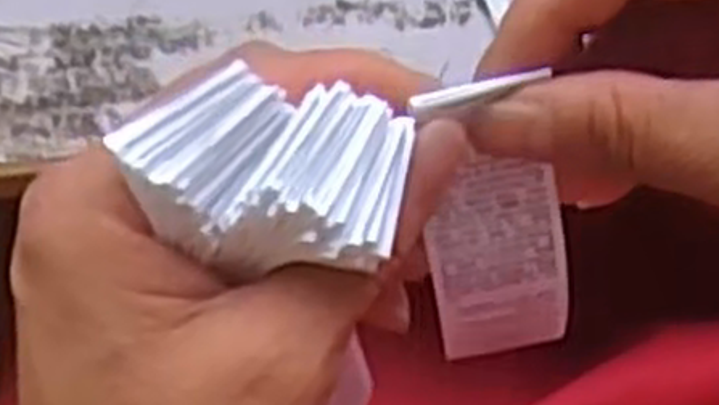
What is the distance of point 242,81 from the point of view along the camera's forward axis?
0.241m

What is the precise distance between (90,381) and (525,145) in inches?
3.83

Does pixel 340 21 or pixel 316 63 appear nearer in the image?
pixel 316 63

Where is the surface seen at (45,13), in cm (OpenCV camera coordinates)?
(-8.5, -5.1, 34.3)

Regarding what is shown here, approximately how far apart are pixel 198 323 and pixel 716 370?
18.3cm

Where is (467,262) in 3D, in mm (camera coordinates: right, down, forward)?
(24, 13, 278)

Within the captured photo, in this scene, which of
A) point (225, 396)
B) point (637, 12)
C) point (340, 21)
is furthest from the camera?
point (340, 21)

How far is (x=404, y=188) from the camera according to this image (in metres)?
0.246

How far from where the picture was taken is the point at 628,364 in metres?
0.363

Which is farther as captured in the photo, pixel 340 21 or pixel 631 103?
pixel 340 21

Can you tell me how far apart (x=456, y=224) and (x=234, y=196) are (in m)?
0.060

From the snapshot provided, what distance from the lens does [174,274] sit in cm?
23.9

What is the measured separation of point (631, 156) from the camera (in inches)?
9.67

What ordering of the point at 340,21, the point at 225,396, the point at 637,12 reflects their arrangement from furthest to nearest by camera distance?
the point at 340,21
the point at 637,12
the point at 225,396

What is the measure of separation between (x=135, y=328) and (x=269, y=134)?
0.044 m

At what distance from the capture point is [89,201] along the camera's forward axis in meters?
0.237

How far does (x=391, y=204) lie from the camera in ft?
0.795

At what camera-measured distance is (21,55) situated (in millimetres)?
341

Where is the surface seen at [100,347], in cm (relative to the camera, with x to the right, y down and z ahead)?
(-4.8, 2.7, 23.7)

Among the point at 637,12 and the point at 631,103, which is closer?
the point at 631,103

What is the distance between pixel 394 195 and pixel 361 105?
0.019 meters

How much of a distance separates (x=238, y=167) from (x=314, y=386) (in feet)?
0.143

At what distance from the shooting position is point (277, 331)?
237 millimetres
